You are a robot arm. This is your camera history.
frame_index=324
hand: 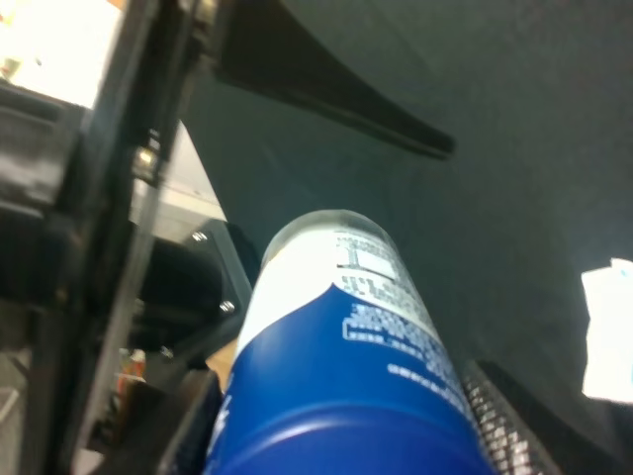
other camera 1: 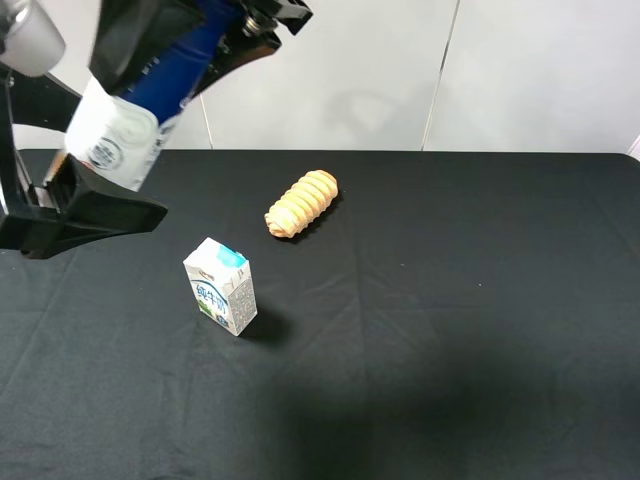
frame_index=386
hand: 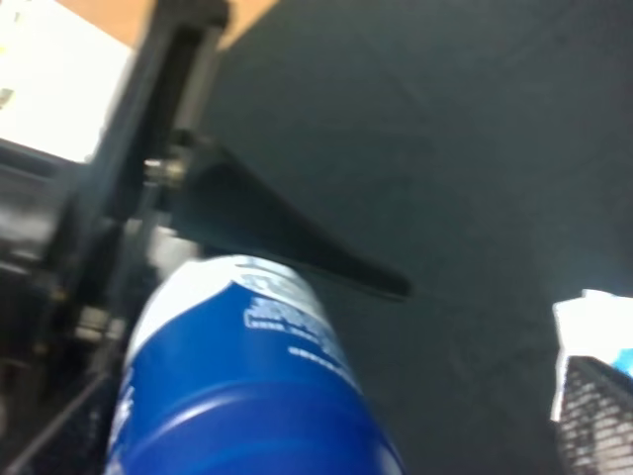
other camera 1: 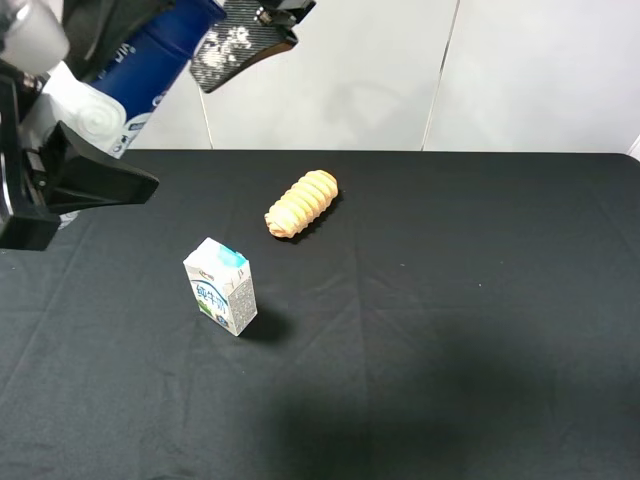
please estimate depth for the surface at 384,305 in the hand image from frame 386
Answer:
47.5 cm
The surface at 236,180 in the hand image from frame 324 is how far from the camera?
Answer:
57.1 cm
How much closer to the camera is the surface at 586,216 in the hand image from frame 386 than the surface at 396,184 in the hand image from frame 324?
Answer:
6.8 cm
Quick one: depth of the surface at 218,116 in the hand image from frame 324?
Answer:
59.9 cm
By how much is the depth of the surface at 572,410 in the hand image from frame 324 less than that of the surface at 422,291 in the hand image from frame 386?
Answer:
6.9 cm
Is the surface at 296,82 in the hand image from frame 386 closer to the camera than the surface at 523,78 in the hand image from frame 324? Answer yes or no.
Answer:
No
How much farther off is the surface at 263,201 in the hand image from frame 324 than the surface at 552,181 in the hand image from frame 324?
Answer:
12.3 cm
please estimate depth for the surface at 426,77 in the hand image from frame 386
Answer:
50.3 cm
